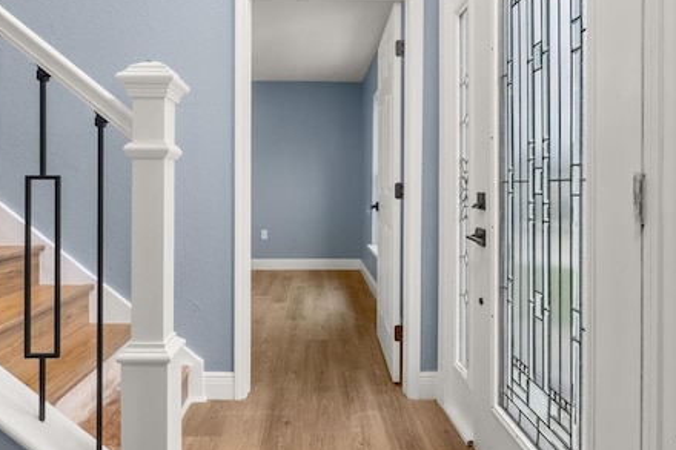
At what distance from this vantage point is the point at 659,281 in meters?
1.01

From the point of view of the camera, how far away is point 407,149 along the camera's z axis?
8.37 ft

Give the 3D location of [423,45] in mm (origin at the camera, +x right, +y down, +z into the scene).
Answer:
(411, -872, 2501)

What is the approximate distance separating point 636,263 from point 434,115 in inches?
62.5

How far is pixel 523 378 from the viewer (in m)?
1.70

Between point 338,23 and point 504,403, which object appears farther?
point 338,23

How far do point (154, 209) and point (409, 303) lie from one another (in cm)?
161

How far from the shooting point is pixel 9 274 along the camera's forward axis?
6.72 ft

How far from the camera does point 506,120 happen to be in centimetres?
178

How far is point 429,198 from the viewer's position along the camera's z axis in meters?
2.56

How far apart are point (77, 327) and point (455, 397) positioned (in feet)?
5.44

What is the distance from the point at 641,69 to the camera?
3.35 feet

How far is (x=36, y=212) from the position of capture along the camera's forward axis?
2426 millimetres

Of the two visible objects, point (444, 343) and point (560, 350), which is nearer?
point (560, 350)

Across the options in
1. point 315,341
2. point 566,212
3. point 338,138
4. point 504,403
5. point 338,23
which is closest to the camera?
point 566,212

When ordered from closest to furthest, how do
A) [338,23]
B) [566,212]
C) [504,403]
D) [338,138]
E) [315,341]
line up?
1. [566,212]
2. [504,403]
3. [315,341]
4. [338,23]
5. [338,138]

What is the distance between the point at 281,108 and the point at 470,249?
4.88 meters

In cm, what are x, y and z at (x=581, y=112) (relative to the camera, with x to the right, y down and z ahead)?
(60, -28, 130)

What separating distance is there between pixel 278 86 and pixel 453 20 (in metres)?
4.44

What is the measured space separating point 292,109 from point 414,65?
13.9ft

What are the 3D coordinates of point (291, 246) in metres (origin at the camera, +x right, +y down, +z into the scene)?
(-0.60, 0.27, 6.70)

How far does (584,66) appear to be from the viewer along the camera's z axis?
1265 millimetres

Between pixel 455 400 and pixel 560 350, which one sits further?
pixel 455 400
